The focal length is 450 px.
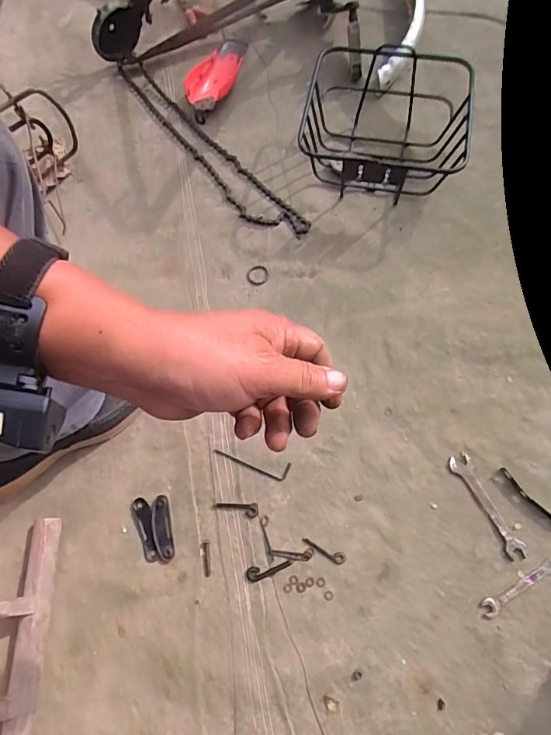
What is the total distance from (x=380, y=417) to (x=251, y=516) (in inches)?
9.30

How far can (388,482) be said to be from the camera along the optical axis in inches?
24.63

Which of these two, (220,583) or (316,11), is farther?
(316,11)

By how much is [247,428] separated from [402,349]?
44.9 centimetres

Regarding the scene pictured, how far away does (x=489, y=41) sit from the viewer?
2.593 ft

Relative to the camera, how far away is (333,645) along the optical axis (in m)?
0.579

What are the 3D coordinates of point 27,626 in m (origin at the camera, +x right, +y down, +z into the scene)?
(-0.317, 0.331, 0.569)

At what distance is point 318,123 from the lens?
0.795 metres

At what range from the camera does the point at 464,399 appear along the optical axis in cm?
66.5

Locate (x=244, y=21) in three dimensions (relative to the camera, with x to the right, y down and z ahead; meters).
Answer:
(-0.059, -0.645, 0.830)

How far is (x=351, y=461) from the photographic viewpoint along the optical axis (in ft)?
2.063

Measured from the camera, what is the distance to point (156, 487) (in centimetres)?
64.0

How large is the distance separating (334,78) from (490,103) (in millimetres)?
281

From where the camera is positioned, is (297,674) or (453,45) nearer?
(297,674)

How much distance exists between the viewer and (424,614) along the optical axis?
58.3 cm

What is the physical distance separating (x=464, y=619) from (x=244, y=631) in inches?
11.23

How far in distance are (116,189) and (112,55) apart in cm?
28.6

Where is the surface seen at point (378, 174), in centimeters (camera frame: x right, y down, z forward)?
(15.7, -29.4, 67.9)

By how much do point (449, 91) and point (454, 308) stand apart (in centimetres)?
44.0

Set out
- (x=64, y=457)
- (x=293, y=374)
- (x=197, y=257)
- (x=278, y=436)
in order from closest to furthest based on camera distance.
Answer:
(x=293, y=374)
(x=278, y=436)
(x=64, y=457)
(x=197, y=257)

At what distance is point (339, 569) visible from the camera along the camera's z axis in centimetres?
60.2

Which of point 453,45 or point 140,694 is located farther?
point 453,45

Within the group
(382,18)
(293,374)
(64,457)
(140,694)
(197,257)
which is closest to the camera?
(293,374)
